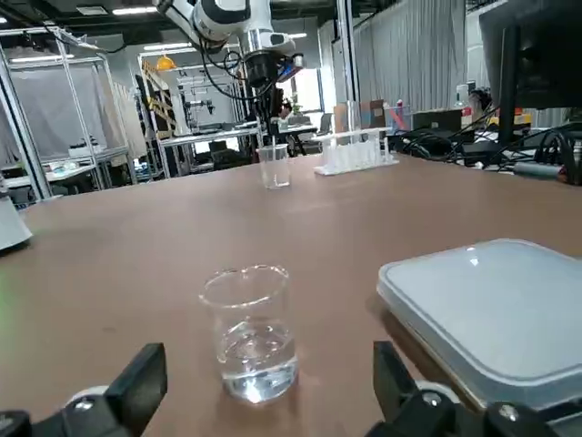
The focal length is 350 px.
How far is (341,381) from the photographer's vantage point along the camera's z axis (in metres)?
0.230

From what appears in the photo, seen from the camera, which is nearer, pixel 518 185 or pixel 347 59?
pixel 518 185

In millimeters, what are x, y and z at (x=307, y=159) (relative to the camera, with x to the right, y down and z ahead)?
(58, -222, 1301)

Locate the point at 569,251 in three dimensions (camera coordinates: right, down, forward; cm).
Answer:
(28.5, 3.3, 35.9)

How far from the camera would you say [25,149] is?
3.834 ft

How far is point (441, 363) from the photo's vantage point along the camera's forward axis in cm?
20.8

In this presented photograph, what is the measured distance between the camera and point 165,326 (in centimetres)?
32.2

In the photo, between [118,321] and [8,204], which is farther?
[8,204]

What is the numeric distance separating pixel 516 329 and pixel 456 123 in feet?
3.618

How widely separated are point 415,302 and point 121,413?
0.194m

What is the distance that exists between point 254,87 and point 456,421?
880 millimetres

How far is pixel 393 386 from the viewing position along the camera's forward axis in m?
0.110

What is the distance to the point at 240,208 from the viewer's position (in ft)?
2.386

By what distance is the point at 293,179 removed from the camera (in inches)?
37.69

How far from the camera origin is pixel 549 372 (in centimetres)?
17.0

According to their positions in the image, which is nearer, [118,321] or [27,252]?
[118,321]

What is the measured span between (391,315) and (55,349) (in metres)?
0.293
